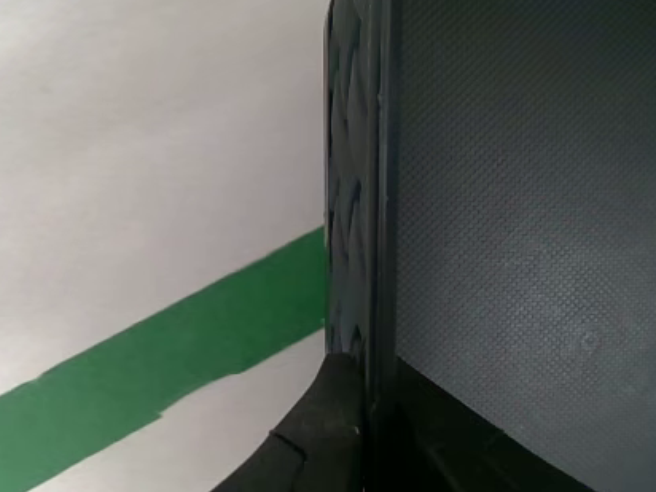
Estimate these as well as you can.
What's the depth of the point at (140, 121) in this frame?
around 16.5 centimetres
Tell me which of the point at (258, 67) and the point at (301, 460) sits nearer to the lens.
the point at (301, 460)
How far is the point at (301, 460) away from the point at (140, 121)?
around 12.4 centimetres
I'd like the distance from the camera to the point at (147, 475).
around 16.3 centimetres
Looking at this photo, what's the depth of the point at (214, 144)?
around 16.9 centimetres
